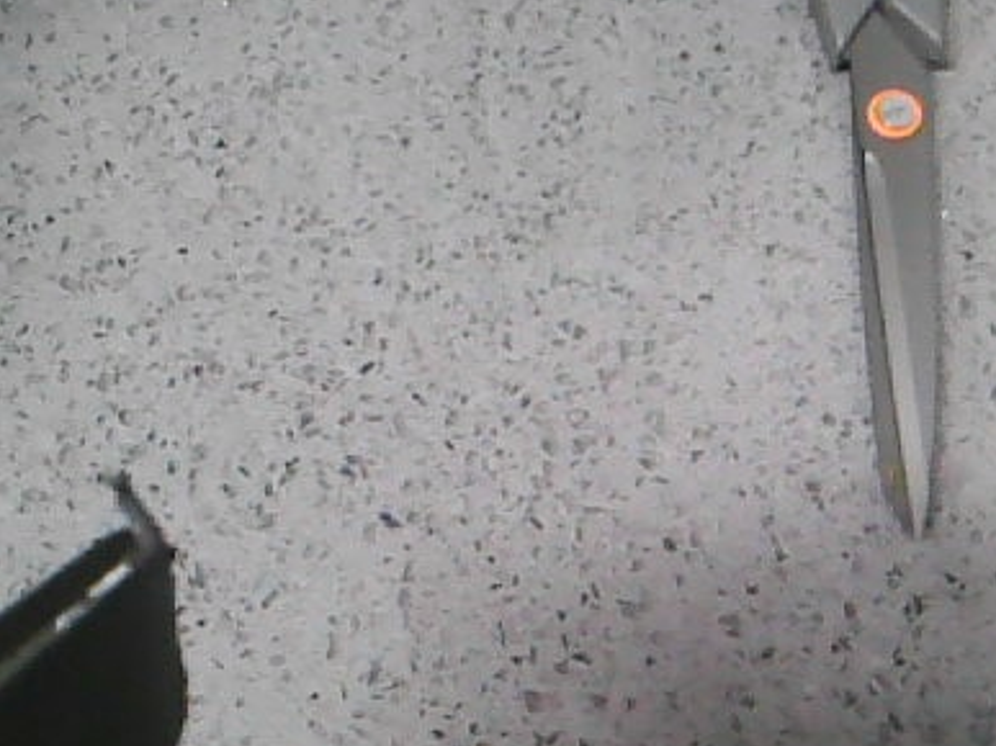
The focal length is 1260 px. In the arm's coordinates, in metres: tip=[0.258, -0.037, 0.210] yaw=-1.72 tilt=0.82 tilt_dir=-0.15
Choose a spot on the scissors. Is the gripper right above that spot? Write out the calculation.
Scissors: pixel (886, 70)
Spot straight below the gripper: (633, 741)
Offset right in the picture ≈ 0.054 m
Offset up in the picture ≈ 0.122 m
Picture right, in the arm's axes = (cos(yaw), sin(yaw)) = (cos(-1.72), sin(-1.72)) = (-0.149, -0.989)
Picture up, in the arm's axes = (-sin(yaw), cos(yaw)) = (0.989, -0.149)
Move = offset right * picture right + offset up * picture up = 0.054 * (-0.149, -0.989) + 0.122 * (0.989, -0.149) = (0.113, -0.072) m
Target = tip + move = (0.258, -0.037) + (0.113, -0.072) = (0.371, -0.109) m
Distance to move = sqrt(0.113^2 + (-0.072)^2) = 0.134 m
Lined up (within 0.02 m)? 0.134 >= 0.02, so no
